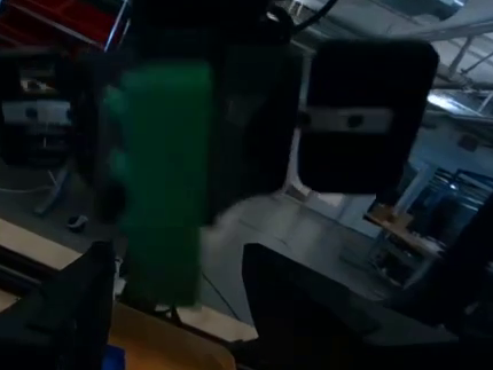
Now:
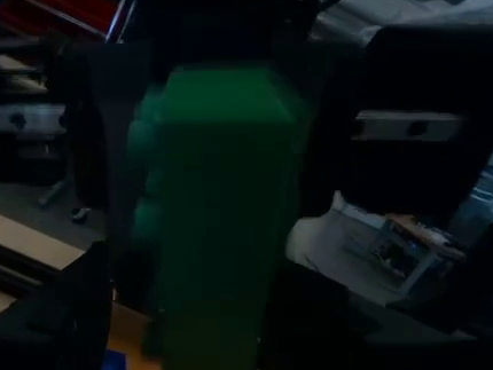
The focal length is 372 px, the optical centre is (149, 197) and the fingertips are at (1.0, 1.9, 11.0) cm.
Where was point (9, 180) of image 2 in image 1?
[22, 166]
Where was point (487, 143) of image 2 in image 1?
[410, 134]
